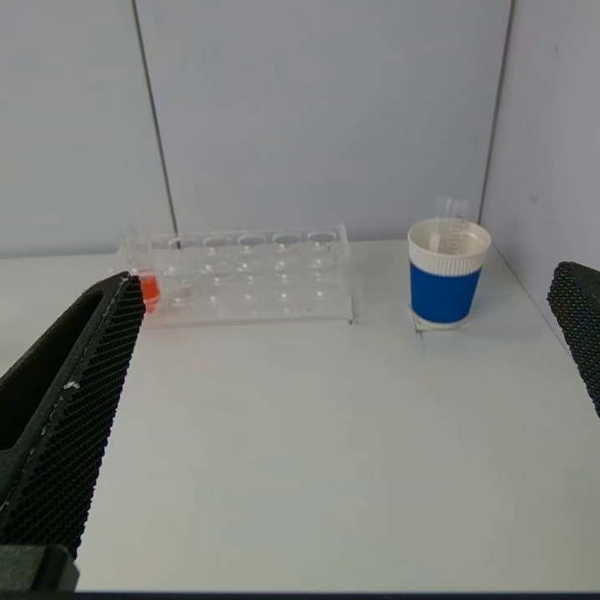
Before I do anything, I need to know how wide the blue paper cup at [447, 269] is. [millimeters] 64
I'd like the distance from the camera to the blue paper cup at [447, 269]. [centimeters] 49.0
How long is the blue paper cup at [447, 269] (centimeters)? 10.6
